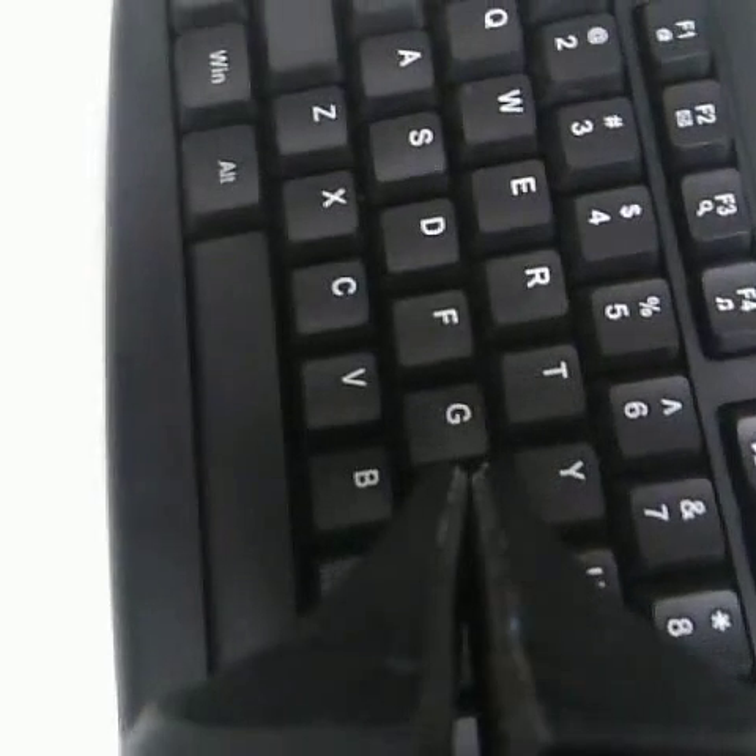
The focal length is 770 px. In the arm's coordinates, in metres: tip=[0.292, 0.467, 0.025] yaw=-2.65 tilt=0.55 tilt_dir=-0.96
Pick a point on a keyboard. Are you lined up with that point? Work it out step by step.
Keyboard: at (422, 232)
Spot straight below the gripper: (472, 554)
Offset right in the picture: about -0.011 m
Offset up in the picture: about 0.060 m
Picture right, in the arm's axes = (cos(yaw), sin(yaw)) = (cos(-2.65), sin(-2.65)) = (-0.882, -0.472)
Picture up, in the arm's axes = (-sin(yaw), cos(yaw)) = (0.472, -0.882)
Move = offset right * picture right + offset up * picture up = -0.011 * (-0.882, -0.472) + 0.060 * (0.472, -0.882) = (0.038, -0.048) m
Goal = tip + move = (0.292, 0.467) + (0.038, -0.048) = (0.330, 0.419) m
Distance to move = sqrt(0.038^2 + (-0.048)^2) = 0.061 m
Lined up (within 0.02 m)? 0.061 >= 0.02, so no
